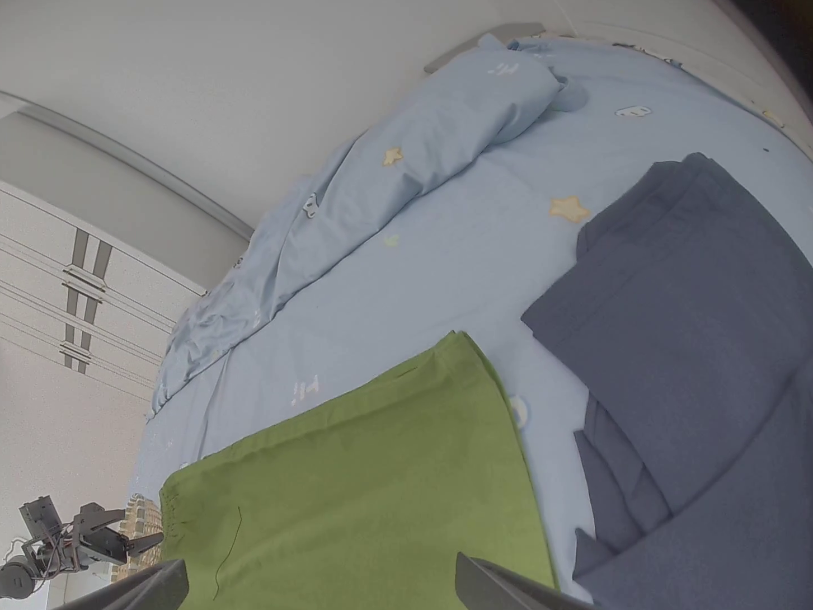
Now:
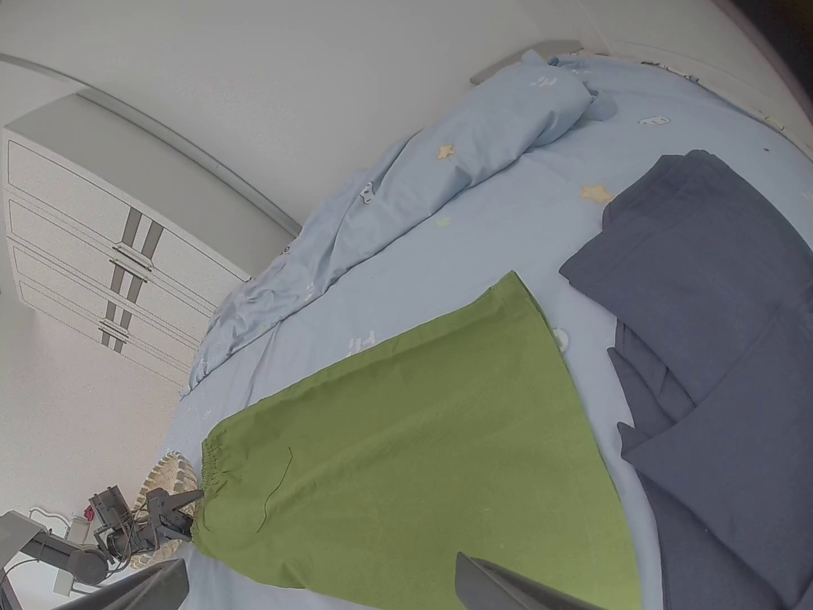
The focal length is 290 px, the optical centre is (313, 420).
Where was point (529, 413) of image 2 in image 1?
[474, 511]
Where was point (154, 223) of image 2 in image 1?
[102, 243]
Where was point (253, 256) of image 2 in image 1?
[209, 267]
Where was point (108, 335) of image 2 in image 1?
[70, 357]
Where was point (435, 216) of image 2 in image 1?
[383, 233]
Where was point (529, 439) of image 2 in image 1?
[472, 543]
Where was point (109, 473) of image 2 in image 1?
[86, 496]
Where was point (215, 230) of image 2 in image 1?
[166, 245]
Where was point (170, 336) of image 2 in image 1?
[132, 354]
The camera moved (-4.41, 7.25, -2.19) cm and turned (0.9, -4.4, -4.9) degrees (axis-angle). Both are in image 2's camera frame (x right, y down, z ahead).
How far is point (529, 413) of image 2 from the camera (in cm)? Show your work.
In image 1: (474, 511)
Lens distortion: too large to triangulate
Depth by eye ≈ 17.4 cm
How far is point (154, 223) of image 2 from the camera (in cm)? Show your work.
In image 1: (102, 243)
Lens distortion: too large to triangulate
Depth by eye ≈ 104.2 cm
